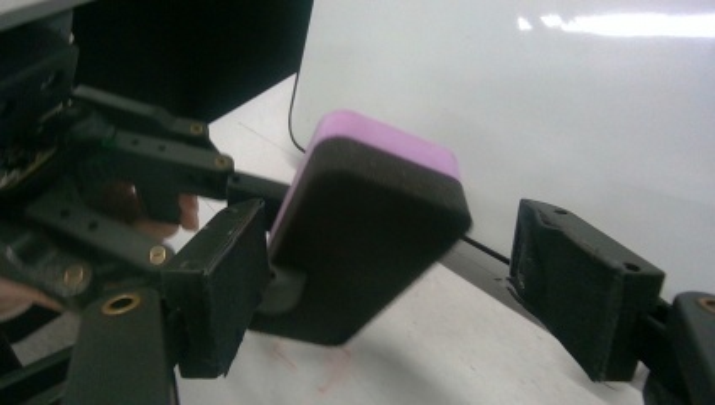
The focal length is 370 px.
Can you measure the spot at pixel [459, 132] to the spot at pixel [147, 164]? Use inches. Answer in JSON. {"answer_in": 5.9}
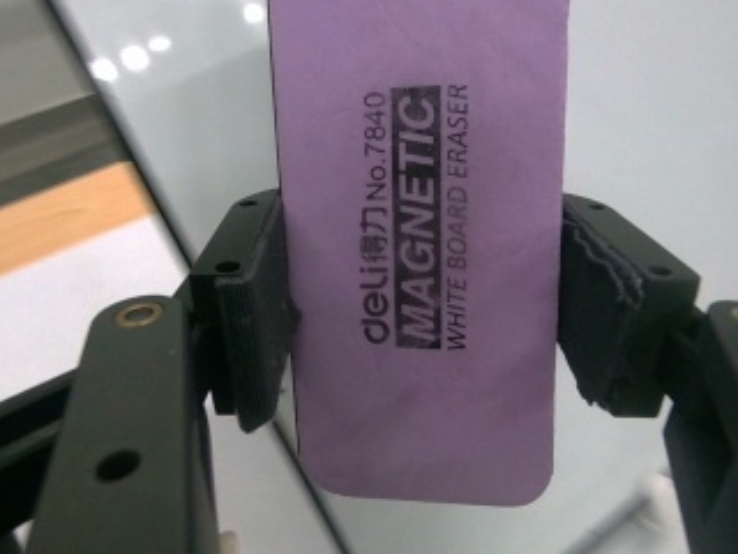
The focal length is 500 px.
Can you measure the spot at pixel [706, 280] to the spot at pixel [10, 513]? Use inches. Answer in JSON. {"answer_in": 8.7}
